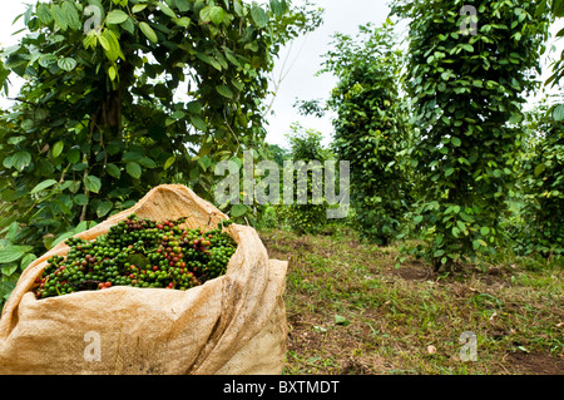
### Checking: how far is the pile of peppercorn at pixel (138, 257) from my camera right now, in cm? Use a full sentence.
The z-distance from the camera to the pile of peppercorn at pixel (138, 257) is 98.7 cm.

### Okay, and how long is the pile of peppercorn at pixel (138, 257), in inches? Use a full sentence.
Along its longest axis, the pile of peppercorn at pixel (138, 257) measures 18.1 in.

